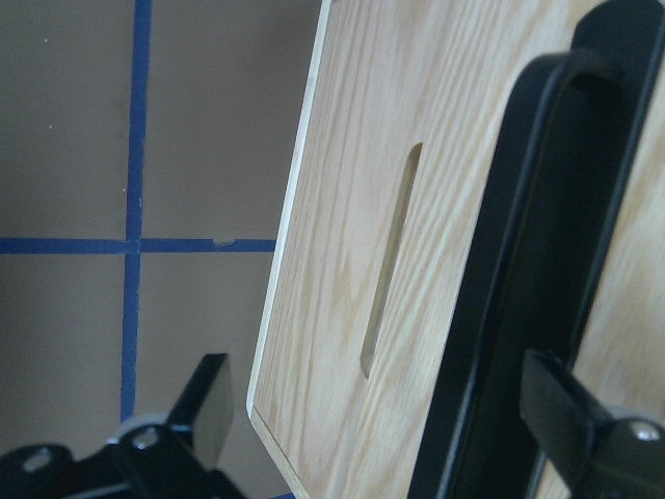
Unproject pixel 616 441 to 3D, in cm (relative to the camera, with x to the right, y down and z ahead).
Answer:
(5.7, 4.0, 9.9)

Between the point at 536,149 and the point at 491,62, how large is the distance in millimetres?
72

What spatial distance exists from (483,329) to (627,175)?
0.213 feet

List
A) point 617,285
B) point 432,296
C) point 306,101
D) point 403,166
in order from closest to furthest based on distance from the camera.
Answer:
point 617,285
point 432,296
point 403,166
point 306,101

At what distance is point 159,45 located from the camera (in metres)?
0.307

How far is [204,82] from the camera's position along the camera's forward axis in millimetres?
324

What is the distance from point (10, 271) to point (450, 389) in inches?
11.15

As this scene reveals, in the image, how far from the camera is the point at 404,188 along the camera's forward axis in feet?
0.747

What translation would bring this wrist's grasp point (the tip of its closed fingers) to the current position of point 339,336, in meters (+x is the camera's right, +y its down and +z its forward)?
(-0.012, 0.010, 0.110)

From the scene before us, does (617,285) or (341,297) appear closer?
(617,285)

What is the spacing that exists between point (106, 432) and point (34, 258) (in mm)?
139

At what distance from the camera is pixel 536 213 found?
13.7 cm

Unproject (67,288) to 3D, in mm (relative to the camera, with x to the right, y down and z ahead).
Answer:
(-179, 26, 316)

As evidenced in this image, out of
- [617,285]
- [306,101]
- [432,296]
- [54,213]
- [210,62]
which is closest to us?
[617,285]

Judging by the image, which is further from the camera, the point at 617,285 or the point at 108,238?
the point at 108,238

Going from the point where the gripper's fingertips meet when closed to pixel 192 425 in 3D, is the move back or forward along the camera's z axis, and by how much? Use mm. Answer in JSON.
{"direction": "back", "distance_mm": 50}

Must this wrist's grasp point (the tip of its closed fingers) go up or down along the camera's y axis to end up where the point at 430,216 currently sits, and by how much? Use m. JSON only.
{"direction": "up", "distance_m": 0.052}

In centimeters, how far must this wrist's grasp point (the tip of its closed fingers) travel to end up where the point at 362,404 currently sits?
9.0

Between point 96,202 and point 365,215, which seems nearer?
point 365,215

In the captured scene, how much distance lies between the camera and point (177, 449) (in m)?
0.098

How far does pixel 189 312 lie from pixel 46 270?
0.318 feet

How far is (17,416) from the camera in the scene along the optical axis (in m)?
0.321

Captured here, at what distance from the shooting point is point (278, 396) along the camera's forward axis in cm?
34.2

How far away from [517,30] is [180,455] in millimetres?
174

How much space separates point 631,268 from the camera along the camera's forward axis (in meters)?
0.147

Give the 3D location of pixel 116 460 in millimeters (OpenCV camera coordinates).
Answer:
(-44, 41, 95)

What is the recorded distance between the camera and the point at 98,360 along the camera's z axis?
337 millimetres
